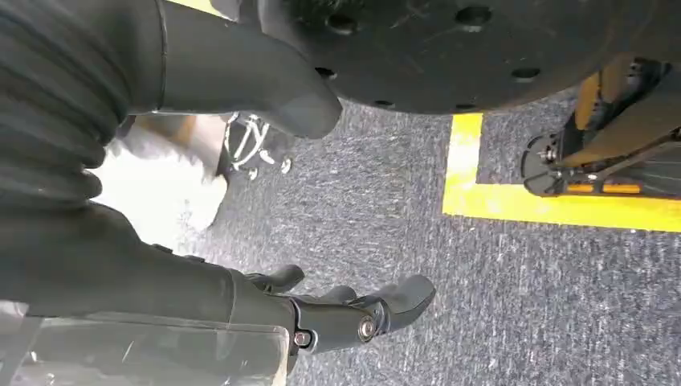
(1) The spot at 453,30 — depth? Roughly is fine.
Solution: 8 cm
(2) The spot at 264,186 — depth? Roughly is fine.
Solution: 73 cm
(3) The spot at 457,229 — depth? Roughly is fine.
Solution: 48 cm
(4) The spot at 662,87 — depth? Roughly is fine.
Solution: 17 cm
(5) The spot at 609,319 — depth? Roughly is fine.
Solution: 36 cm
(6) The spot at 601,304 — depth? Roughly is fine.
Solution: 36 cm
